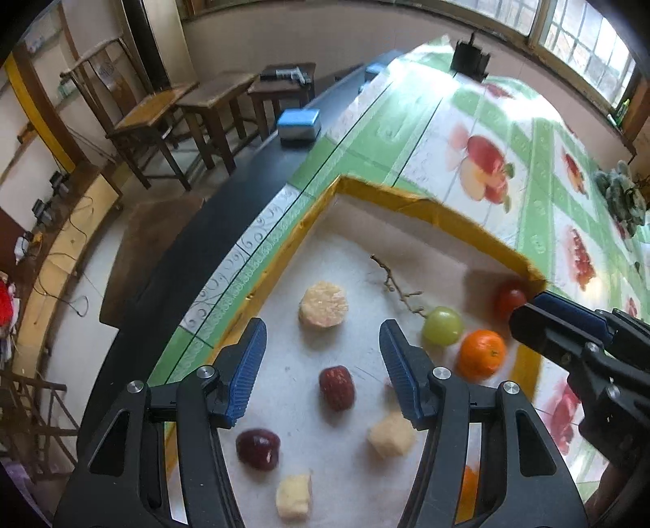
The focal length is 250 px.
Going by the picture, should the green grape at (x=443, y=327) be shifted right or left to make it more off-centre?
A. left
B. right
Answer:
B.
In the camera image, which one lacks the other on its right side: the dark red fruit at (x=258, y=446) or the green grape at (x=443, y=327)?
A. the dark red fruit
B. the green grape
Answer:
B.
